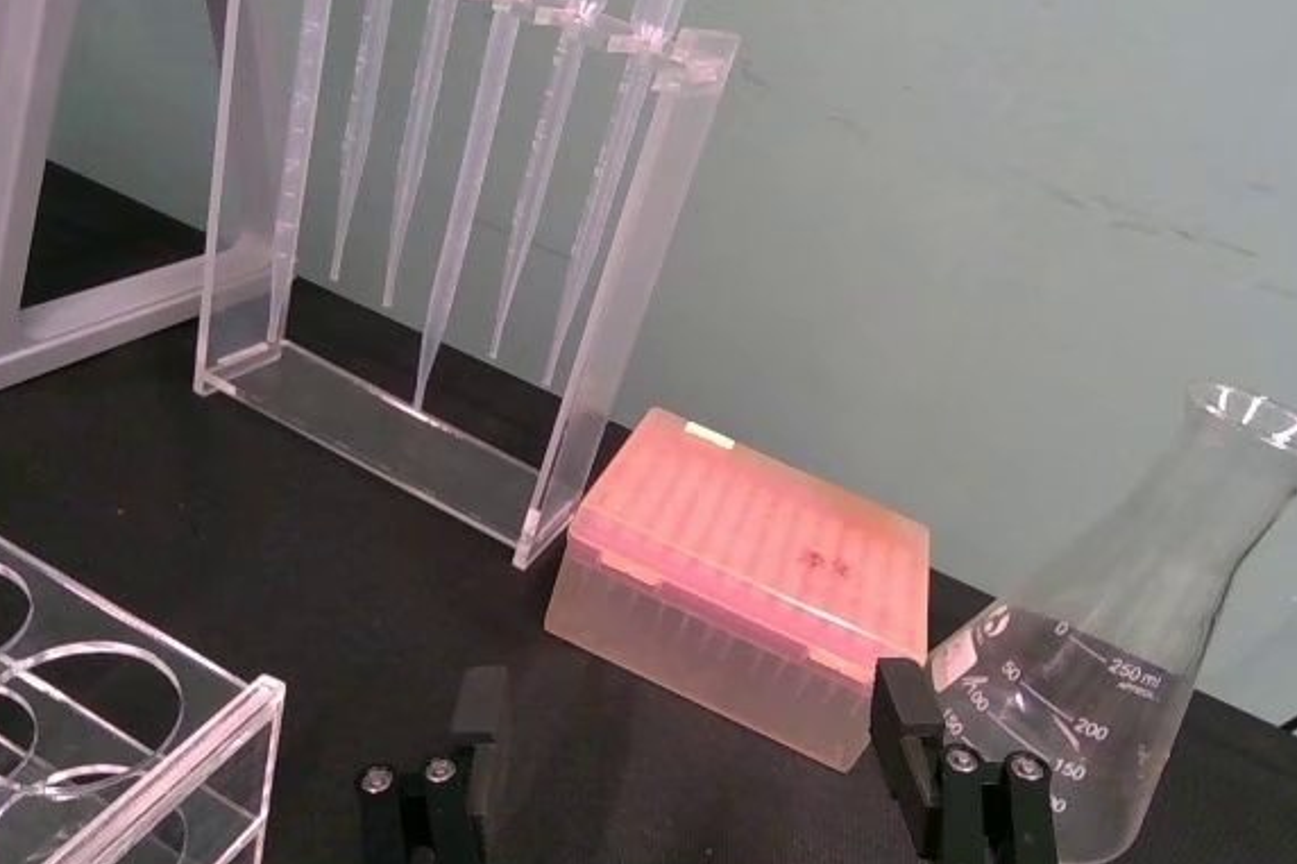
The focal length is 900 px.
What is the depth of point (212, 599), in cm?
27.5
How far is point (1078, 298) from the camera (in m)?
0.623
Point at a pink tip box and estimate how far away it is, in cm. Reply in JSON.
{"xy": [724, 572], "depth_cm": 28.1}
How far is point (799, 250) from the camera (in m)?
0.671
